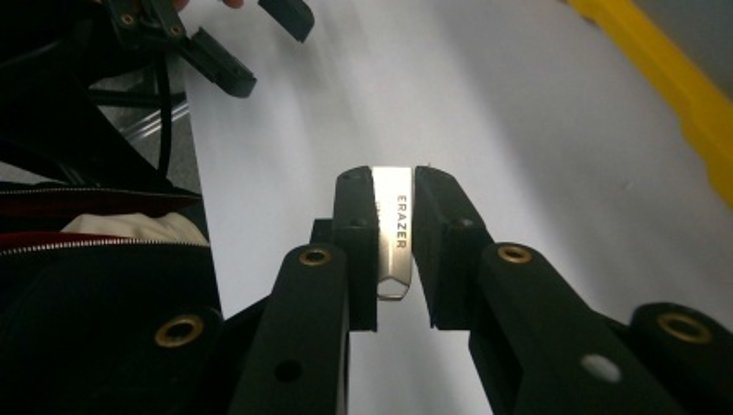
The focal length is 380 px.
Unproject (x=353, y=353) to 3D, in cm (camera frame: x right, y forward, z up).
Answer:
(-0.6, 20.8, -8.1)

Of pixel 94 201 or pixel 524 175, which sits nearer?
pixel 524 175

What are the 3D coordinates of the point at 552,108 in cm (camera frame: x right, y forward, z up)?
(11.0, 21.8, 5.9)

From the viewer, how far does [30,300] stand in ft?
0.744

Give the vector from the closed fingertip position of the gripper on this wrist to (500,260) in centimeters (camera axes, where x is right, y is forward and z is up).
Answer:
(1.8, -3.9, -0.2)

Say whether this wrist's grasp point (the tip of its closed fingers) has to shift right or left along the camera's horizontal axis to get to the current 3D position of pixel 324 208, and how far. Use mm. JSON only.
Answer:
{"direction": "left", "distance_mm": 36}

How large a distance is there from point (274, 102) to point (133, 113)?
4.459 feet

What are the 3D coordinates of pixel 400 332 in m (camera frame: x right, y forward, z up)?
(0.019, 0.204, -0.068)

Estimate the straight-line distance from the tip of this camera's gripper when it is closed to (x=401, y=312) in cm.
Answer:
10.8

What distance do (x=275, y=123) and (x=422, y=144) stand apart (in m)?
0.116

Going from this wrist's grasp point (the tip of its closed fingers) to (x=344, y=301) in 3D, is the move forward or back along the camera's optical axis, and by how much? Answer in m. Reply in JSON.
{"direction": "back", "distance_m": 0.047}

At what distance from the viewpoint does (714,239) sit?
173mm

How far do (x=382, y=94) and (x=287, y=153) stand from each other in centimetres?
7.9

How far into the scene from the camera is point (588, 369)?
0.160ft

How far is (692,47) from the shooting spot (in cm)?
17.5

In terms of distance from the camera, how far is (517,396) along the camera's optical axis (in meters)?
0.060

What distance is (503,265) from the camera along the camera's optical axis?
7.2 cm

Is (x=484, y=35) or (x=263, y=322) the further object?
(x=484, y=35)

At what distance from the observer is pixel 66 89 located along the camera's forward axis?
34.1 centimetres

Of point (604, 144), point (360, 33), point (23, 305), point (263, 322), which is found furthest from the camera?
point (360, 33)

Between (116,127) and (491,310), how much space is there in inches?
64.78

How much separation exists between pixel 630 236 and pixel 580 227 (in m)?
0.022

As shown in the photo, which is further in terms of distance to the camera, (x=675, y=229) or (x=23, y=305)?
(x=23, y=305)

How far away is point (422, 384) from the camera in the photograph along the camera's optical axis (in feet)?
0.629

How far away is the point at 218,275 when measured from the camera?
25.5 cm

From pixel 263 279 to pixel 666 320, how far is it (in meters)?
0.217

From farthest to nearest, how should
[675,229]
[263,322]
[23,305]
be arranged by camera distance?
[23,305] > [675,229] > [263,322]
